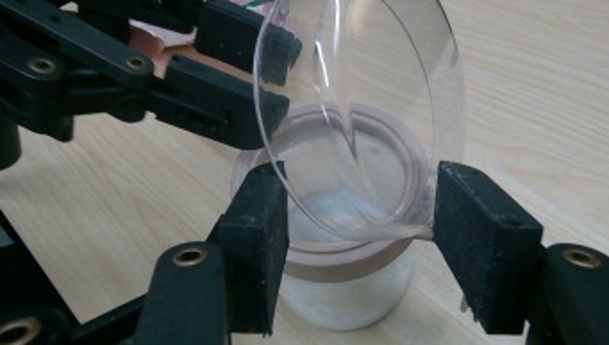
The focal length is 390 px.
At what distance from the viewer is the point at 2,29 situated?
112 millimetres

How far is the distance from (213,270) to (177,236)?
210mm

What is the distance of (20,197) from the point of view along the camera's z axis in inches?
11.75

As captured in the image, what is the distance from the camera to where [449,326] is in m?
0.20

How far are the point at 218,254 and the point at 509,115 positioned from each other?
0.28 m

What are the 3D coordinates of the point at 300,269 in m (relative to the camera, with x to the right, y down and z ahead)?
(-0.001, 0.035, 0.142)

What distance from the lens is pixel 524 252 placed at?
0.218 feet

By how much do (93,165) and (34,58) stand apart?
0.22 metres

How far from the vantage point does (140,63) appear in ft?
0.39

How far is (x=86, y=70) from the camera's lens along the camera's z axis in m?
0.12

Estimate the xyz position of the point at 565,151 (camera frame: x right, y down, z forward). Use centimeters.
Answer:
(17.7, -1.4, 25.1)

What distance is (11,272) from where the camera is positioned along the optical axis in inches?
10.79

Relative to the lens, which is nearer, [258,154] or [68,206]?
[258,154]

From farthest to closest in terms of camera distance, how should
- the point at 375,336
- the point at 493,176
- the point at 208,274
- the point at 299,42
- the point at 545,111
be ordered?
the point at 545,111, the point at 493,176, the point at 375,336, the point at 299,42, the point at 208,274

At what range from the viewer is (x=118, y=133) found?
1.064ft

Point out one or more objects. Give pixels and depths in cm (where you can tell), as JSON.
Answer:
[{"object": "jar", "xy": [345, 295], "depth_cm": 17.3}, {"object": "open lid", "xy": [363, 86]}]

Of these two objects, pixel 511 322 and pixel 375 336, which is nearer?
pixel 511 322
